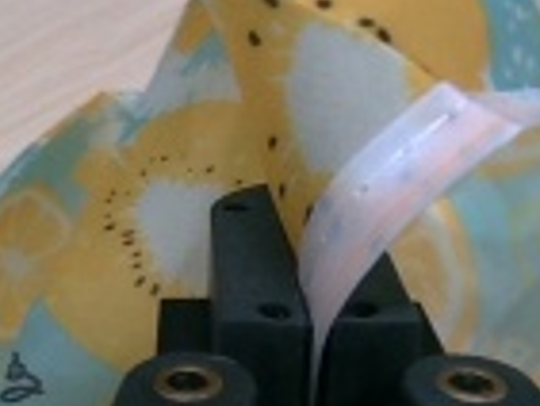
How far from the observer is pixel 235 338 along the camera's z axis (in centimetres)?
8.5

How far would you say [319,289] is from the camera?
0.300 ft

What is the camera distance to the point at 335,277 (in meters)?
0.091

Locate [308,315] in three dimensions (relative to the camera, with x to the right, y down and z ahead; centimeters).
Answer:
(0.4, 1.2, 8.9)

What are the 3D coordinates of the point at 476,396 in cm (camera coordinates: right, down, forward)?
(1.9, 1.8, 7.5)

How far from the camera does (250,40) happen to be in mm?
105

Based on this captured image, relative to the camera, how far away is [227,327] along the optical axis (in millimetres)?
85

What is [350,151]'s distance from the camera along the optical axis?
9.8 centimetres

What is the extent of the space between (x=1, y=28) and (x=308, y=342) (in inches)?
14.67

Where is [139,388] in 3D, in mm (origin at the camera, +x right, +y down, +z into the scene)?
(-12, 17, 75)

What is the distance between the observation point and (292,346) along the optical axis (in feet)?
0.279

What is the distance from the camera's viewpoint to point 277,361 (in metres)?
0.085

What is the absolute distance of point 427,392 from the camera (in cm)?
7.6

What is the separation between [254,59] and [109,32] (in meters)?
0.331
